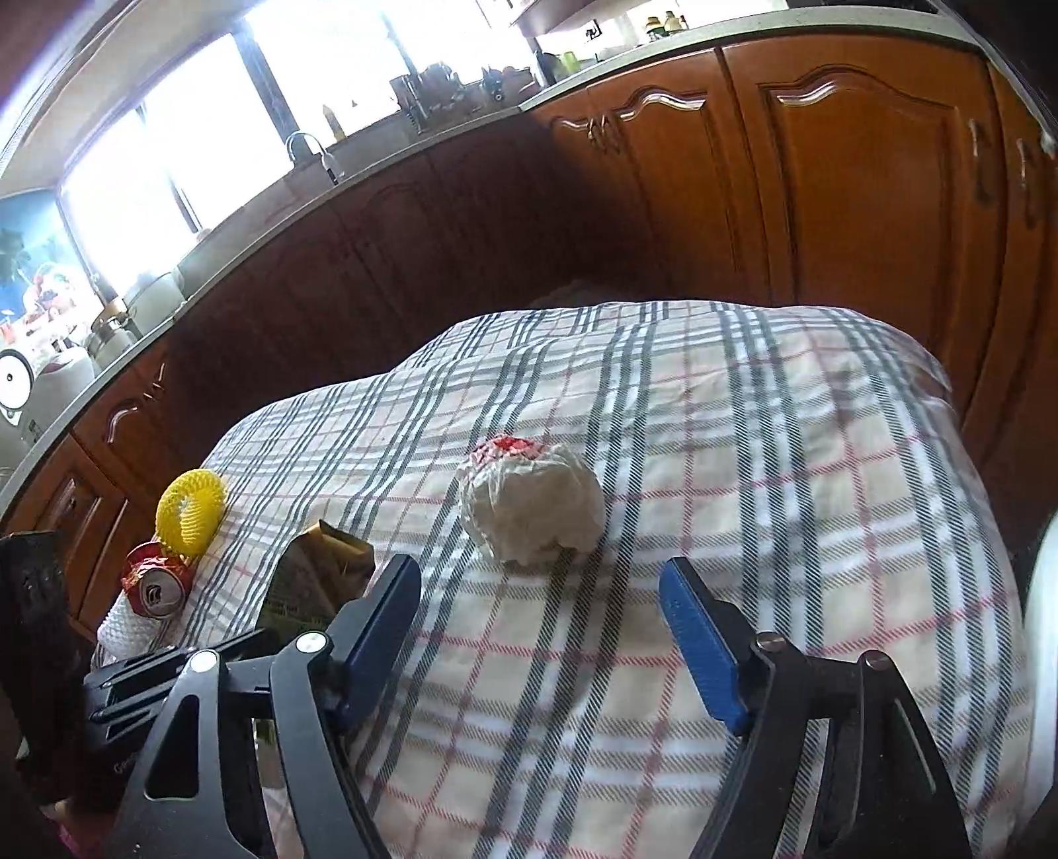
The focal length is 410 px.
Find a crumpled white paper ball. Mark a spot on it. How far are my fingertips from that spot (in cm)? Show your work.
Where the fingertips would meet: pixel (541, 565), depth ≈ 12.9 cm
Crumpled white paper ball: pixel (533, 493), depth ≈ 15.0 cm
Forward = object depth - fingertip depth = 15.0 - 12.9 = 2.1 cm
Right of the fingertips ≈ -0.3 cm
Down from the fingertips ≈ -2.2 cm
Distance = √(forward² + right² + down²) = √(2.1² + (-0.3)² + (-2.2)²) = 3.1 cm
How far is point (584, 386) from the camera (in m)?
0.249
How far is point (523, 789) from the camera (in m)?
0.108
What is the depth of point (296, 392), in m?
1.315
